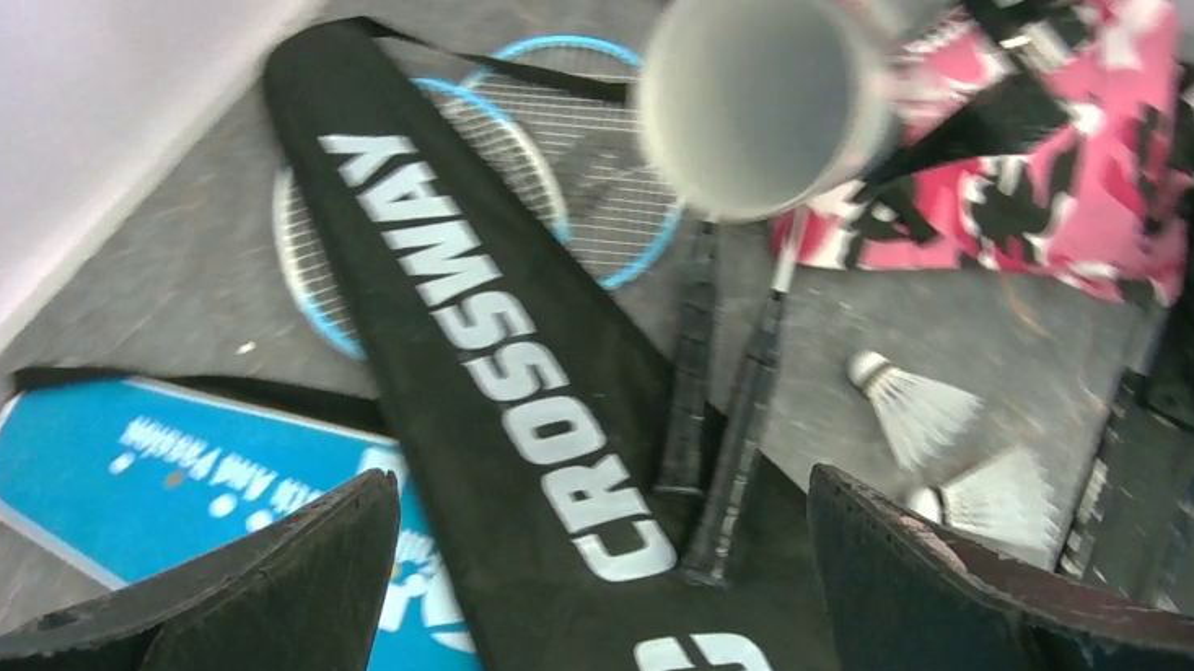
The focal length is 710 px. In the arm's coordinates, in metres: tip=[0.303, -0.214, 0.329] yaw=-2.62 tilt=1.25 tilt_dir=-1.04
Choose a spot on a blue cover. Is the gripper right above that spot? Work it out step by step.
Blue cover: at (134, 471)
Going straight down, the gripper lands at: (616, 596)
Offset right in the picture ~ -0.303 m
Offset up in the picture ~ 0.075 m
Picture right, in the arm's axes = (cos(yaw), sin(yaw)) = (cos(-2.62), sin(-2.62)) = (-0.867, -0.498)
Picture up, in the arm's axes = (-sin(yaw), cos(yaw)) = (0.498, -0.867)
Move = offset right * picture right + offset up * picture up = -0.303 * (-0.867, -0.498) + 0.075 * (0.498, -0.867) = (0.300, 0.086) m
Goal = tip + move = (0.303, -0.214) + (0.300, 0.086) = (0.603, -0.128) m
Length of the move = sqrt(0.300**2 + 0.086**2) = 0.312 m
Lined up (within 0.02 m)? 0.312 >= 0.02, so no
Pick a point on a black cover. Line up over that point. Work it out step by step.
Black cover: at (570, 618)
Going straight down, the gripper lands at: (616, 596)
Offset right in the picture ~ -0.027 m
Offset up in the picture ~ -0.012 m
Picture right, in the arm's axes = (cos(yaw), sin(yaw)) = (cos(-2.62), sin(-2.62)) = (-0.867, -0.498)
Picture up, in the arm's axes = (-sin(yaw), cos(yaw)) = (0.498, -0.867)
Move = offset right * picture right + offset up * picture up = -0.027 * (-0.867, -0.498) + (-0.012) * (0.498, -0.867) = (0.017, 0.024) m
Goal = tip + move = (0.303, -0.214) + (0.017, 0.024) = (0.320, -0.190) m
Length of the move = sqrt(0.017**2 + 0.024**2) = 0.029 m
Already lined up (within 0.02 m)? 0.029 >= 0.02, so no
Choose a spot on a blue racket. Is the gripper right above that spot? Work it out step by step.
Blue racket: at (624, 204)
Going straight down, the gripper lands at: (616, 596)
Offset right in the picture ~ 0.008 m
Offset up in the picture ~ 0.288 m
Picture right, in the arm's axes = (cos(yaw), sin(yaw)) = (cos(-2.62), sin(-2.62)) = (-0.867, -0.498)
Picture up, in the arm's axes = (-sin(yaw), cos(yaw)) = (0.498, -0.867)
Move = offset right * picture right + offset up * picture up = 0.008 * (-0.867, -0.498) + 0.288 * (0.498, -0.867) = (0.136, -0.254) m
Goal = tip + move = (0.303, -0.214) + (0.136, -0.254) = (0.439, -0.468) m
Length of the move = sqrt(0.136**2 + (-0.254)**2) = 0.288 m
Lined up (within 0.02 m)? 0.288 >= 0.02, so no
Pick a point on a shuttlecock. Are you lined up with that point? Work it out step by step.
Shuttlecock: at (926, 411)
Going straight down, the gripper lands at: (616, 596)
Offset right in the picture ~ 0.215 m
Offset up in the picture ~ 0.125 m
Picture right, in the arm's axes = (cos(yaw), sin(yaw)) = (cos(-2.62), sin(-2.62)) = (-0.867, -0.498)
Picture up, in the arm's axes = (-sin(yaw), cos(yaw)) = (0.498, -0.867)
Move = offset right * picture right + offset up * picture up = 0.215 * (-0.867, -0.498) + 0.125 * (0.498, -0.867) = (-0.124, -0.215) m
Goal = tip + move = (0.303, -0.214) + (-0.124, -0.215) = (0.179, -0.429) m
Length of the move = sqrt((-0.124)**2 + (-0.215)**2) = 0.248 m
Lined up (within 0.02 m)? 0.248 >= 0.02, so no
